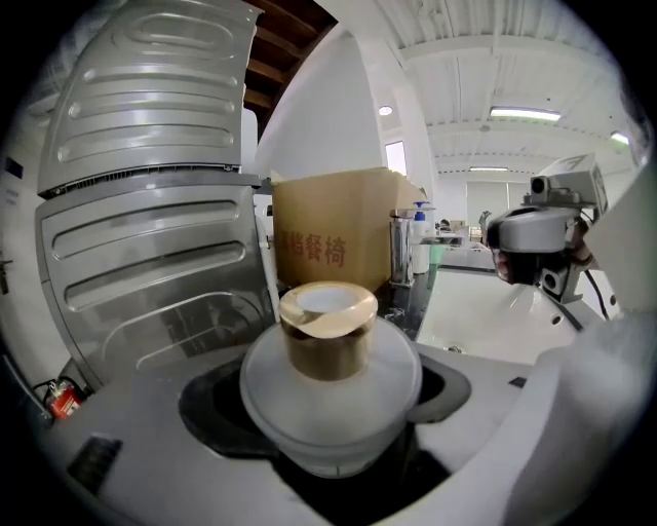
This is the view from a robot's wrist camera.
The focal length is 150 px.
> How far is the surface at x=214, y=181 from where the picture was taken?
11 in.
> Order the surface at x=396, y=312 and the surface at x=376, y=150 by distance to the camera: which is closest?
The surface at x=396, y=312.
> Estimate the camera's range to the surface at x=230, y=167.
12 in.
> What's the distance from my viewpoint to the surface at x=417, y=305?
10 in.
> Using depth, how far is the surface at x=396, y=312 from the surface at x=417, y=305?
2 in.
> Say which is nearer to the lens: the surface at x=191, y=207 or the surface at x=318, y=158.
The surface at x=191, y=207.
> Compute the norm of the vector from the surface at x=214, y=181 to the surface at x=376, y=150.
38 in.
> need distance the surface at x=191, y=207 to the surface at x=318, y=158
45 in.
